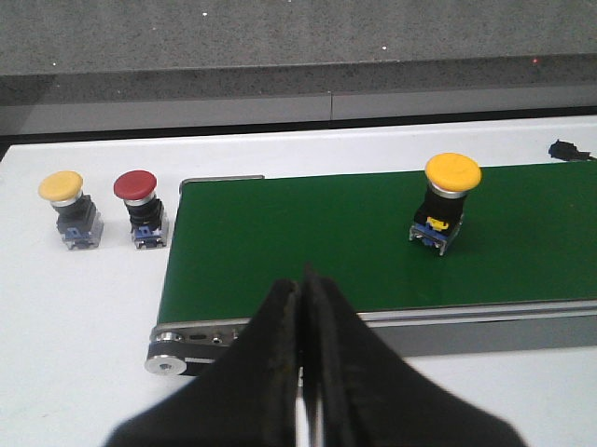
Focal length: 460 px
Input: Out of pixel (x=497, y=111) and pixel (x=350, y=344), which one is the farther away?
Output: pixel (x=497, y=111)
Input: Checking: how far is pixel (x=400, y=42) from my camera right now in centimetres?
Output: 56.5
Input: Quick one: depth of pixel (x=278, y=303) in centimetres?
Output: 10.3
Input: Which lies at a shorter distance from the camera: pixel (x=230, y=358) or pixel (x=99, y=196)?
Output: pixel (x=230, y=358)
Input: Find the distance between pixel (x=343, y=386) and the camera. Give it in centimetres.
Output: 6.9
